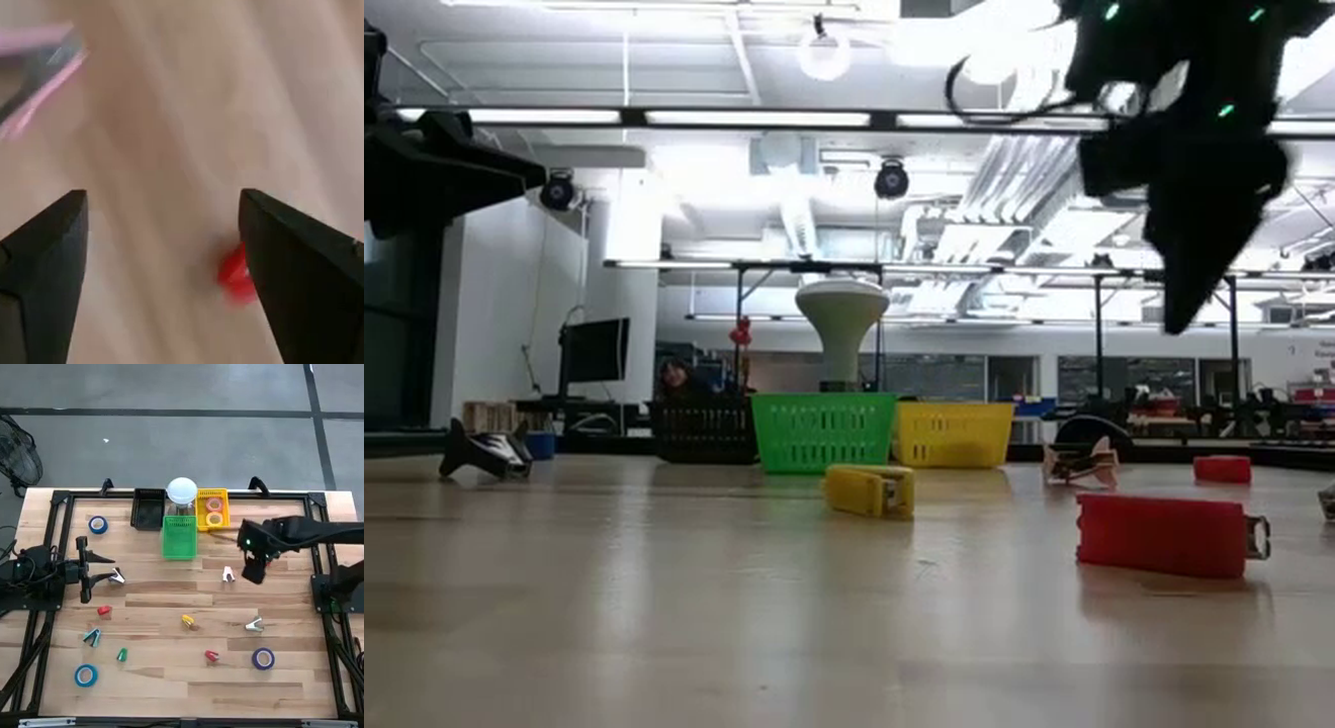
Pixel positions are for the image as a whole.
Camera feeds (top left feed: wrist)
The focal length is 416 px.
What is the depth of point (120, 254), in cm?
21.0
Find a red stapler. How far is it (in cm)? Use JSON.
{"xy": [236, 273], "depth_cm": 20.9}
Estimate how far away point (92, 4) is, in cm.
20.1
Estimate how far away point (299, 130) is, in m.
0.214
